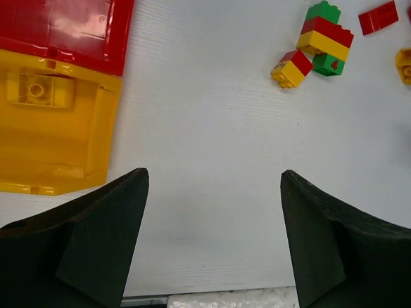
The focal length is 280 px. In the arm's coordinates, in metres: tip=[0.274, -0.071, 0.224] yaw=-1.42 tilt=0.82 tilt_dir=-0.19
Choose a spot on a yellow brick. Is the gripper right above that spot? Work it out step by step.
Yellow brick: at (39, 88)
Where the gripper would land: (162, 138)
Offset right in the image ≈ -0.126 m
Offset up in the image ≈ 0.057 m
Image right, in the arm's axes = (cos(yaw), sin(yaw)) = (cos(-1.42), sin(-1.42)) = (0.150, -0.989)
Image up, in the arm's axes = (-sin(yaw), cos(yaw)) = (0.989, 0.150)
Move = offset right × image right + offset up × image up = -0.126 × (0.150, -0.989) + 0.057 × (0.989, 0.150) = (0.037, 0.133) m
Target = tip + move = (0.274, -0.071) + (0.037, 0.133) = (0.311, 0.062) m
Distance to move = √(0.037² + 0.133²) = 0.138 m
Lined up (within 0.02 m)? 0.138 ≥ 0.02, so no
